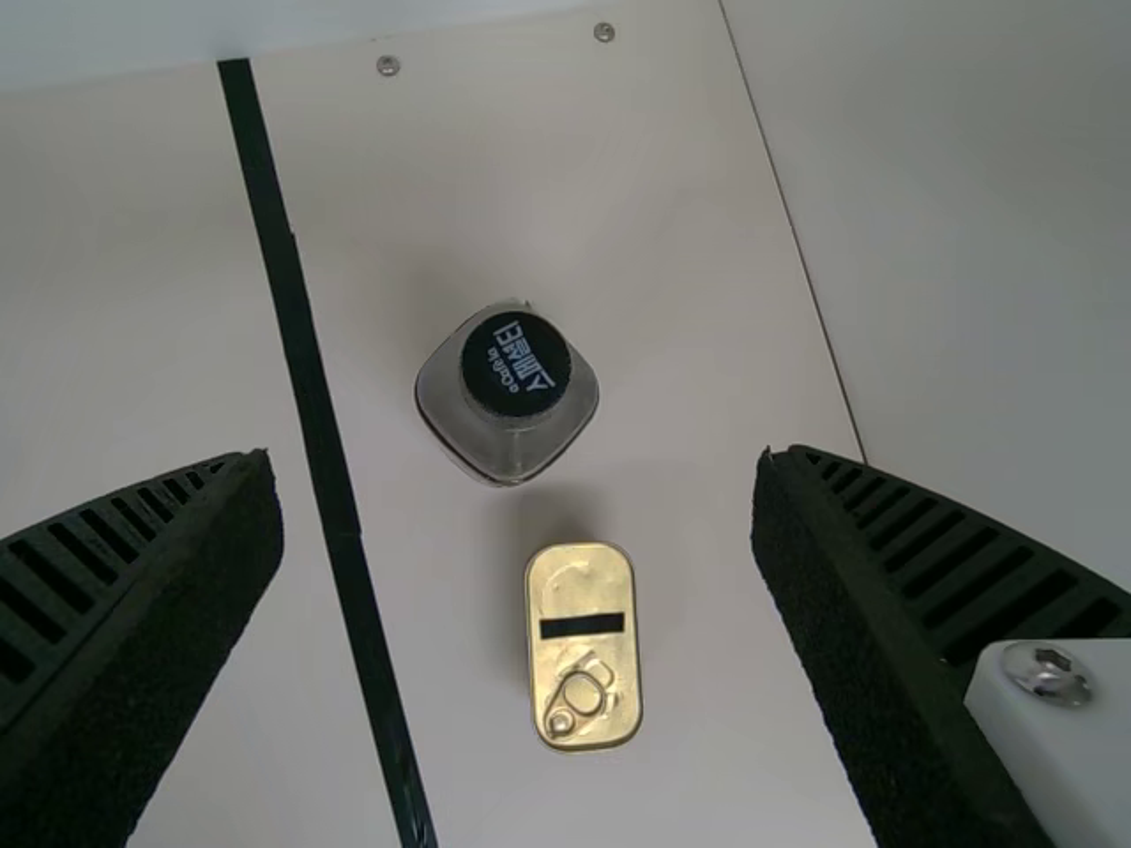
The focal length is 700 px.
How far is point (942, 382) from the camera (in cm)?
35.7
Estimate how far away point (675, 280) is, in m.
0.431
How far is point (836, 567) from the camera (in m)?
0.083
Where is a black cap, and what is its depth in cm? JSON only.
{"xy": [516, 366], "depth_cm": 24.1}
